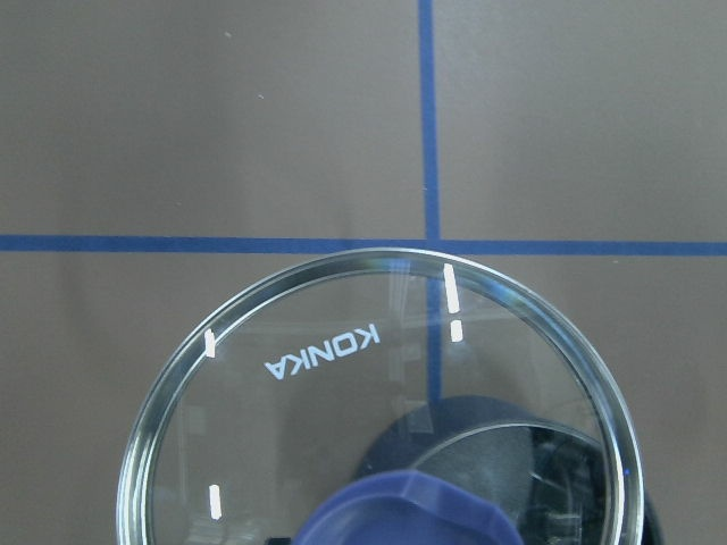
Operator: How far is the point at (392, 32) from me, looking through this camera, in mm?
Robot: 355mm
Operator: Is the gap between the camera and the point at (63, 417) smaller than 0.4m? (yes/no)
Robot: yes
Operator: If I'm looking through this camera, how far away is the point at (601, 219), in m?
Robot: 0.38m
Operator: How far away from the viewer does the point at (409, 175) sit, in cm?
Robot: 36cm
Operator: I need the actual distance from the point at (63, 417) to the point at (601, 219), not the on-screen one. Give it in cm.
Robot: 38cm
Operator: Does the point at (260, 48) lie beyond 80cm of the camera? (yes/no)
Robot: no
